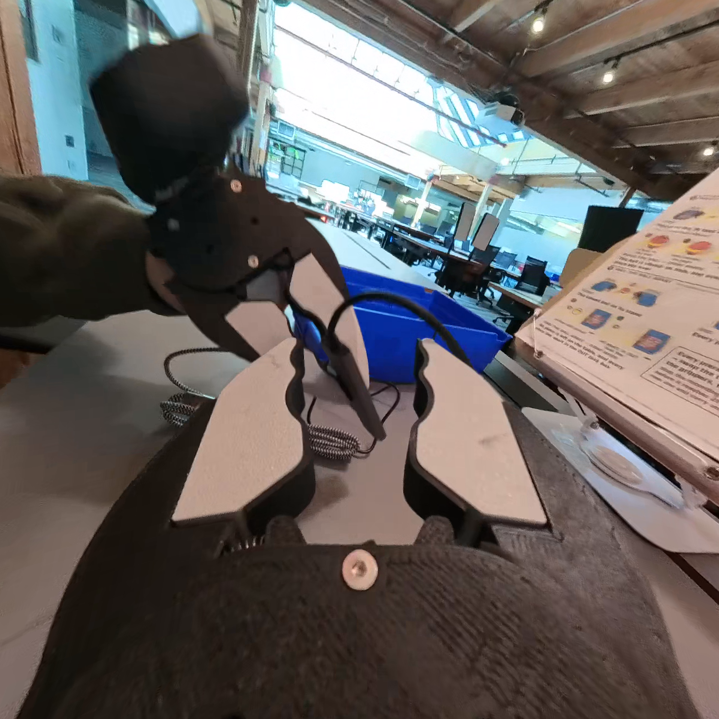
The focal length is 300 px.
Q1. Estimate the camera's range to pixel (86, 411). Reply in plain English.
A1. Pixel (86, 411) sits about 23.4 cm away.

Q2. Let me check the distance from pixel (86, 411) to pixel (333, 379). Reply in plain English.
A2. About 23.6 cm, straight-line.

Q3. How far away from the viewer does pixel (333, 379) sit? Reply in plain English.
A3. Depth: 38.8 cm.

Q4. In the actual world, pixel (146, 518) is how far from pixel (108, 176)? Reply in plain English.
A4. Best guess: 616.7 cm.

Q5. Pixel (139, 105) or pixel (333, 328), which one's closer? Reply in plain English.
A5. Pretty sure it's pixel (139, 105).

Q6. depth of pixel (146, 518)
Reply in plain English.
A6. I'd say 6.1 cm.

